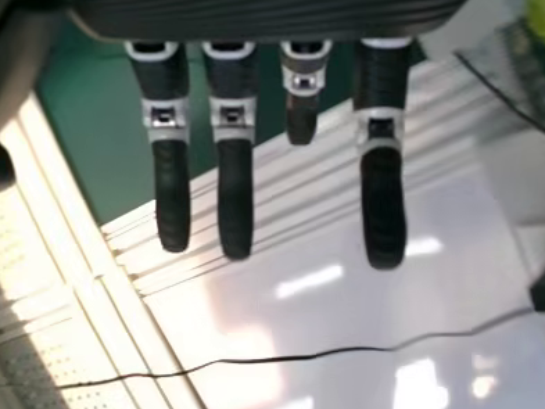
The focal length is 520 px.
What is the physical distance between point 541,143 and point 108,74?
535mm

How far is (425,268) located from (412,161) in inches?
5.01

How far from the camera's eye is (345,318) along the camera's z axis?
0.64 m

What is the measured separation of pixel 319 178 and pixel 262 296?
0.17 metres

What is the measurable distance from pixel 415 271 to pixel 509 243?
114mm

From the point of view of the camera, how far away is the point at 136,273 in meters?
0.73

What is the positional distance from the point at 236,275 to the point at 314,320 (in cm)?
11.7

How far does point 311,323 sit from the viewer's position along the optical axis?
0.66 metres

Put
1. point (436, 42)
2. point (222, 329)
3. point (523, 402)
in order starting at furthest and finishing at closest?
point (222, 329) > point (523, 402) > point (436, 42)

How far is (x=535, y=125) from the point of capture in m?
0.45

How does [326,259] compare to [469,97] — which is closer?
[469,97]

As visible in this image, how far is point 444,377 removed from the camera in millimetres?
620

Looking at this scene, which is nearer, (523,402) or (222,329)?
(523,402)

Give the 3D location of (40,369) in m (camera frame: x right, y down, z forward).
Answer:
(-0.401, 0.292, 0.838)

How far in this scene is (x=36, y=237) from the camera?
2.511ft

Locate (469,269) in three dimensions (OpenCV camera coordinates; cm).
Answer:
(22.9, 7.7, 58.3)

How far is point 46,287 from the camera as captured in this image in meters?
0.78

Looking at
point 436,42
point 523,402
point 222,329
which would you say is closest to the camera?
point 436,42

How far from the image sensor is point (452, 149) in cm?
55.8

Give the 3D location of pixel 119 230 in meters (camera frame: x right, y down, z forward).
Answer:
(-0.216, 0.039, 0.721)

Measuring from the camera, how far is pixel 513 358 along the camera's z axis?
58.6cm

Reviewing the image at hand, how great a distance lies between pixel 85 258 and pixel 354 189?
1.338 ft
